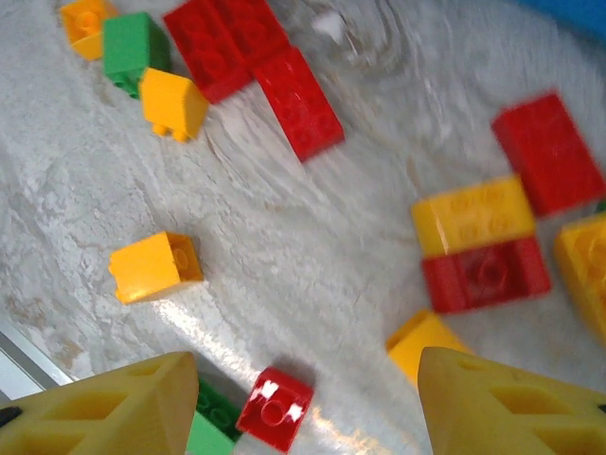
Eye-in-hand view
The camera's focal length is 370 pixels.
- Suppose the studded yellow brick near column 480, row 215 gets packed so it sits right over the small orange-yellow plastic cube brick near column 158, row 264. In the photo, does the studded yellow brick near column 480, row 215 move right or left?
= left
- Suppose someone mistakenly exchanged the positions of the small orange-yellow plastic cube brick near column 158, row 264 and the studded yellow brick near column 480, row 215. Would the studded yellow brick near column 480, row 215 end up on the right or left of the small orange-yellow plastic cube brick near column 158, row 264 from this camera's view?
= left
